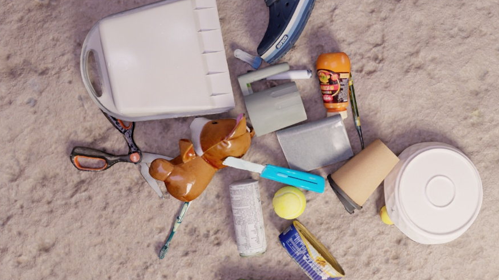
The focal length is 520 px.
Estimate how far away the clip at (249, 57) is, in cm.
102.3
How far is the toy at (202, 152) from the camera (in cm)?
97.5
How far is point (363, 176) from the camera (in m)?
0.96
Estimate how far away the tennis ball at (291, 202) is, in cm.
102.2
